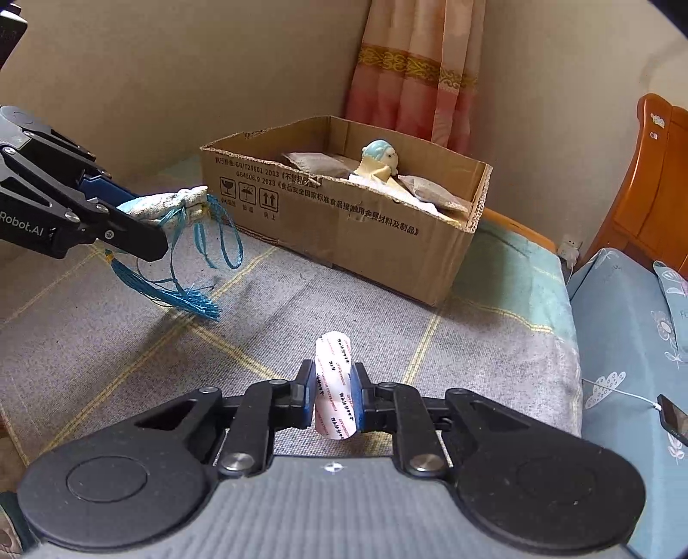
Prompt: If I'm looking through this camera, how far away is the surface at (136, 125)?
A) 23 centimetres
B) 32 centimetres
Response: B) 32 centimetres

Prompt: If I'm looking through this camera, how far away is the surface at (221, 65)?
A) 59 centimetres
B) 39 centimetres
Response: B) 39 centimetres

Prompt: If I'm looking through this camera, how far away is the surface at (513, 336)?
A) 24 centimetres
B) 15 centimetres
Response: A) 24 centimetres

